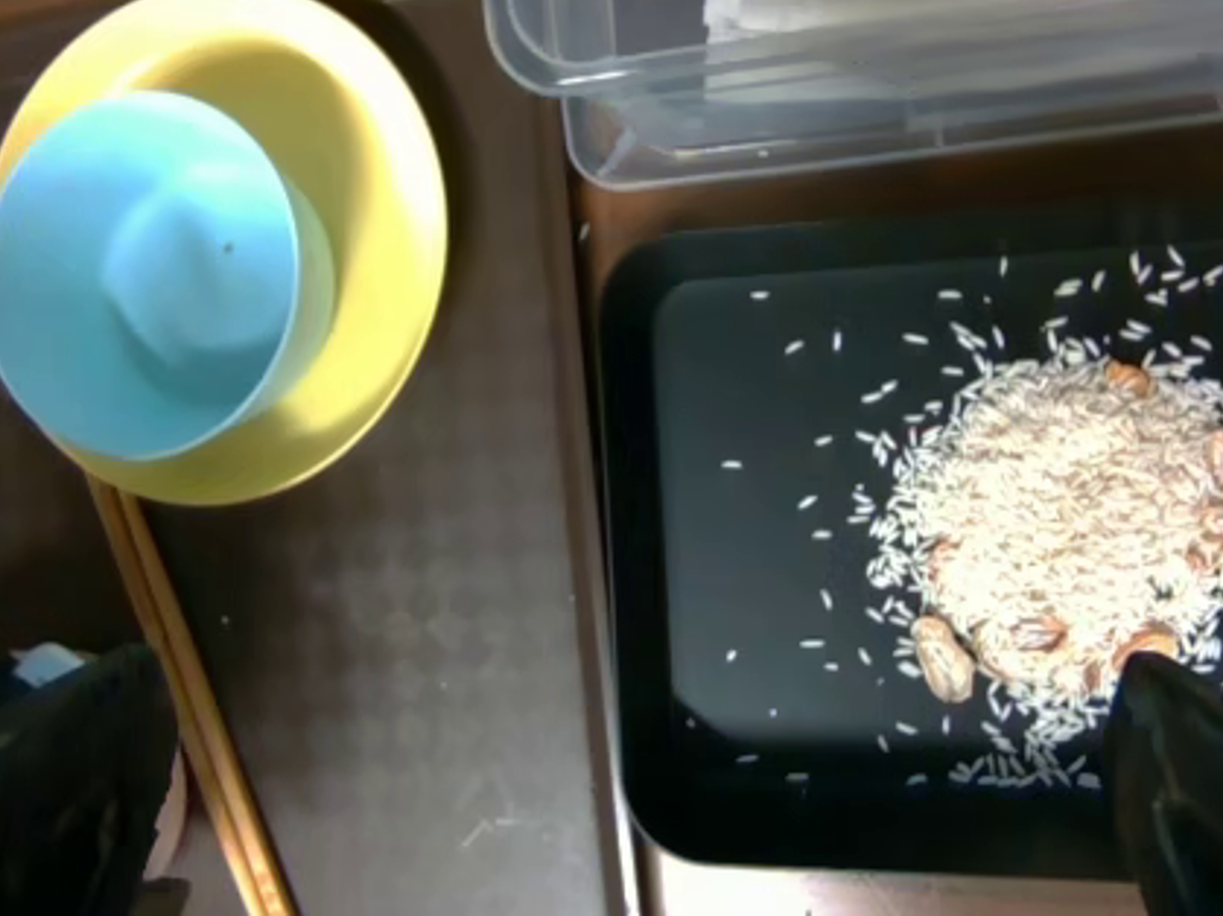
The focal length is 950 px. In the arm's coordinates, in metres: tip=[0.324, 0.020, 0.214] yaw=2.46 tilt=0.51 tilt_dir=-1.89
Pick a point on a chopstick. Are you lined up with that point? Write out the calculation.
Chopstick: at (126, 526)
Going straight down, the gripper lands at: (764, 526)
Offset right in the picture ≈ -0.239 m
Offset up in the picture ≈ -0.005 m
Picture right, in the arm's axes = (cos(yaw), sin(yaw)) = (cos(2.46), sin(2.46)) = (-0.777, 0.630)
Picture up, in the arm's axes = (-sin(yaw), cos(yaw)) = (-0.630, -0.777)
Move = offset right × picture right + offset up × picture up = -0.239 × (-0.777, 0.630) + (-0.005) × (-0.630, -0.777) = (0.189, -0.147) m
Goal = tip + move = (0.324, 0.020) + (0.189, -0.147) = (0.513, -0.127) m
Distance to move = √(0.189² + (-0.147)²) = 0.239 m
Lined up (within 0.02 m)? 0.239 ≥ 0.02, so no
